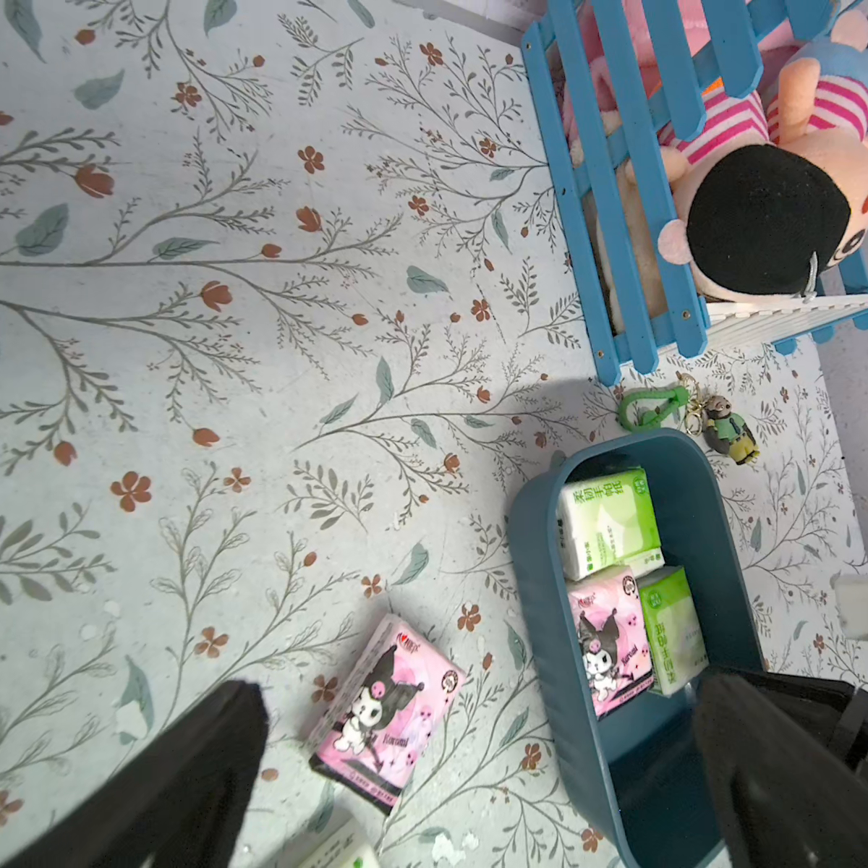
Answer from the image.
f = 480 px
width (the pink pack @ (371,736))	2.1 inches
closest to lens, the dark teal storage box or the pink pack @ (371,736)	the pink pack
